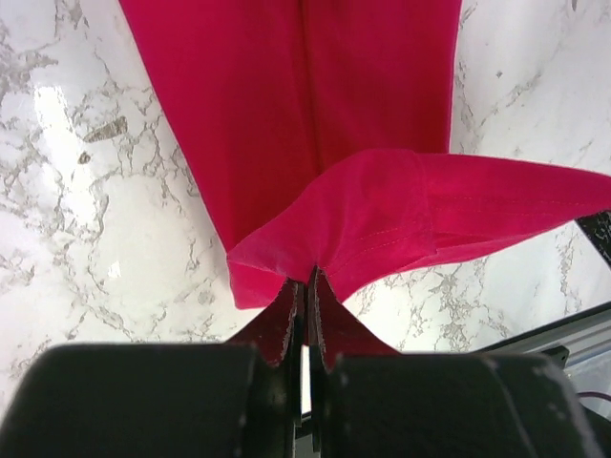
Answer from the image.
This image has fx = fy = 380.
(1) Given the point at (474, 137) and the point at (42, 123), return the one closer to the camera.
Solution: The point at (42, 123).
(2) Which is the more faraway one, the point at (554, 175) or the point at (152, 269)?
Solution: The point at (152, 269).
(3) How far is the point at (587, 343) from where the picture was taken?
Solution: Approximately 53 cm.
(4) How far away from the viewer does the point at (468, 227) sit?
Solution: Approximately 19 cm.
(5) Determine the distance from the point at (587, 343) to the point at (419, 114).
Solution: Approximately 48 cm.
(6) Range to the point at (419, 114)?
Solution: Approximately 27 cm.
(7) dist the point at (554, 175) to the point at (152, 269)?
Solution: Approximately 25 cm.
